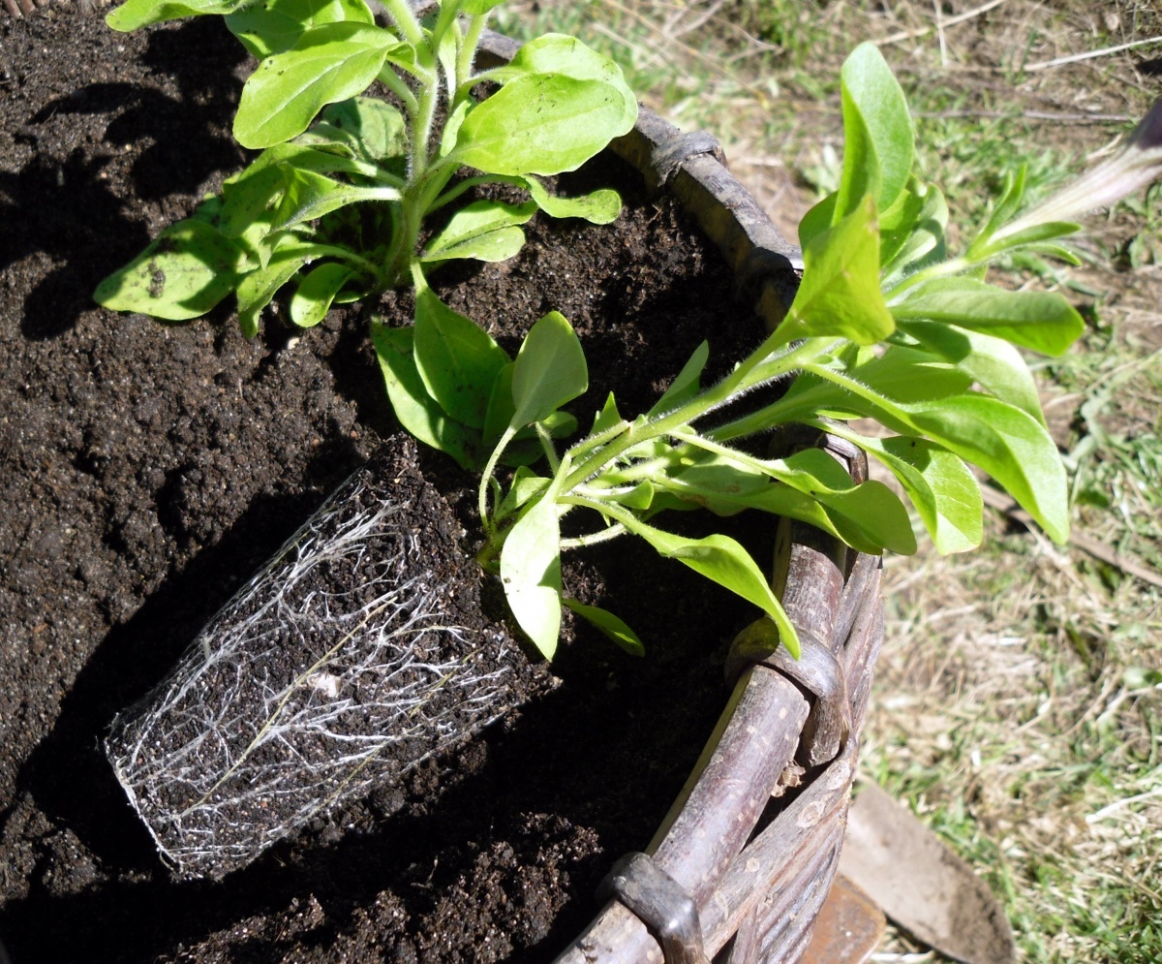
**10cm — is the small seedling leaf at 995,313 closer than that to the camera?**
Nope

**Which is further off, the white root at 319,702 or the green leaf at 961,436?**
The white root

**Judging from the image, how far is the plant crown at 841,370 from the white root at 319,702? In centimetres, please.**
About 14.7cm

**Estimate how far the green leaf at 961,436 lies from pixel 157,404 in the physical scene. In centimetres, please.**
About 22.7cm

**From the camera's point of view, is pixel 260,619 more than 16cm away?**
Yep

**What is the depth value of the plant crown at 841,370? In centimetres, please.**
About 34.8cm

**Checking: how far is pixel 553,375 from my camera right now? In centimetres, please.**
About 37.9cm

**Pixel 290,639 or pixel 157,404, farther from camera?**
Pixel 157,404

